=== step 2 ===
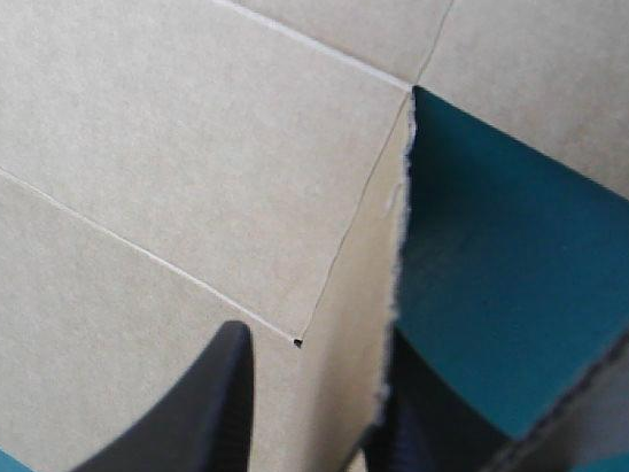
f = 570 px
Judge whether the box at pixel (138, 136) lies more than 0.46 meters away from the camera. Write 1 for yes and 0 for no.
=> 0
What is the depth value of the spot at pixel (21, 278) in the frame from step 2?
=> 0.270 meters
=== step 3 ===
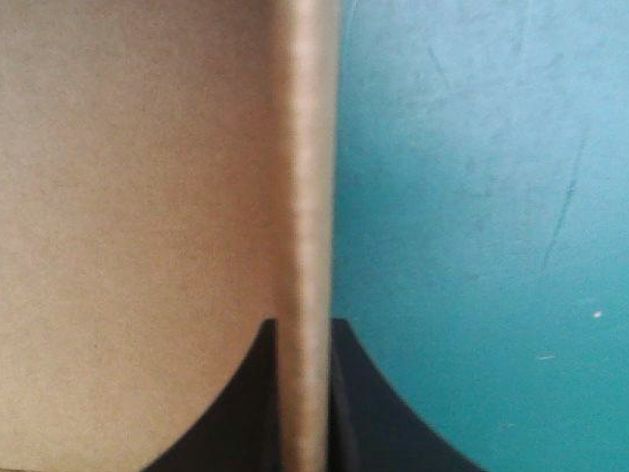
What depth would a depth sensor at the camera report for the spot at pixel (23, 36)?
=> 0.149 meters
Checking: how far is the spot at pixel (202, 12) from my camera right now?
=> 0.146 meters
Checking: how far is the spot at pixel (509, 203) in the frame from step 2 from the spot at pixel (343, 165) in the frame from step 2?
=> 0.045 meters
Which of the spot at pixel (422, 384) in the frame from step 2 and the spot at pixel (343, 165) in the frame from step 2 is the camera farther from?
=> the spot at pixel (343, 165) in the frame from step 2
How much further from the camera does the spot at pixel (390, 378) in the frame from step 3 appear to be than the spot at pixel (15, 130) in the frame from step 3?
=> 0.034 meters
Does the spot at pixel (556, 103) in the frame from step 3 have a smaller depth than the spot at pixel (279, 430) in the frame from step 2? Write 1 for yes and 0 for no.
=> 1
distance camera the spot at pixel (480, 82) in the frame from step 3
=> 0.159 meters
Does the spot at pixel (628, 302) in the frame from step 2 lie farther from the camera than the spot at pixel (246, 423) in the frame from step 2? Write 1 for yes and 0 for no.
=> 1
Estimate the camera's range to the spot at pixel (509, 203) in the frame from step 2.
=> 0.145 meters
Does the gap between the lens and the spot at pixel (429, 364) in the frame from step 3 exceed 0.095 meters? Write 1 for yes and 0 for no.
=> 1
